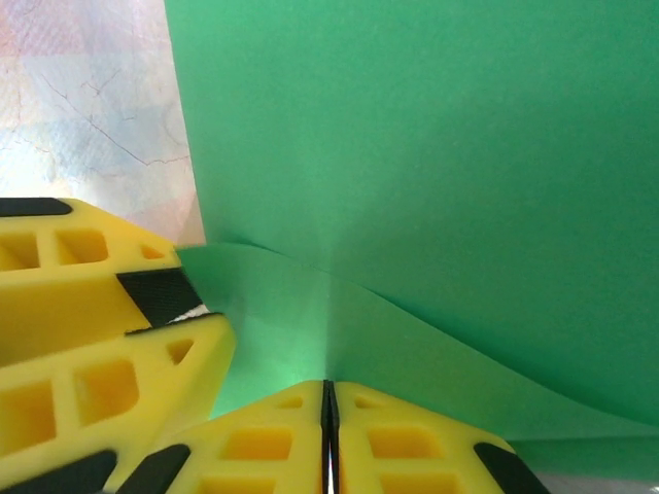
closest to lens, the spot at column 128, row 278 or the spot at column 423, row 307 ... The spot at column 423, row 307
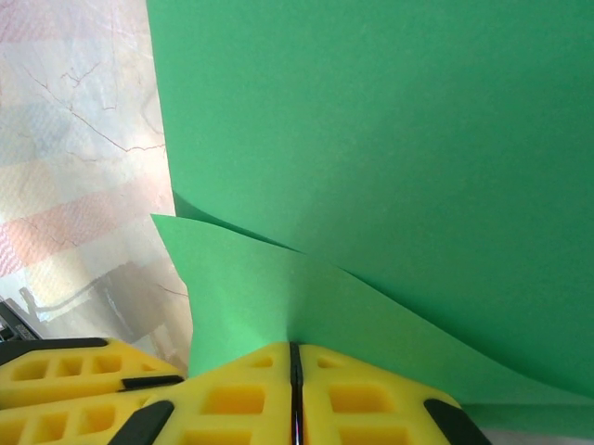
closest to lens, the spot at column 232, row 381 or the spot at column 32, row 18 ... The spot at column 232, row 381
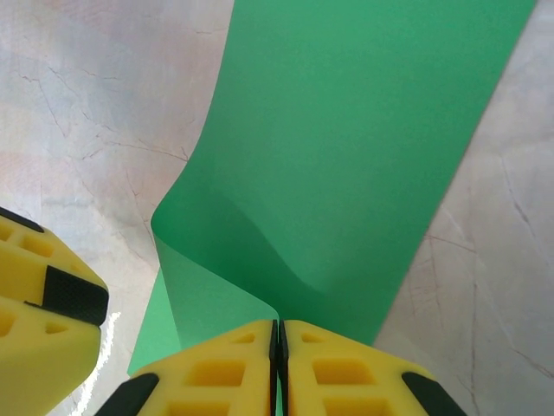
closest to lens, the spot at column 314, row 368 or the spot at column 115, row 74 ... The spot at column 314, row 368
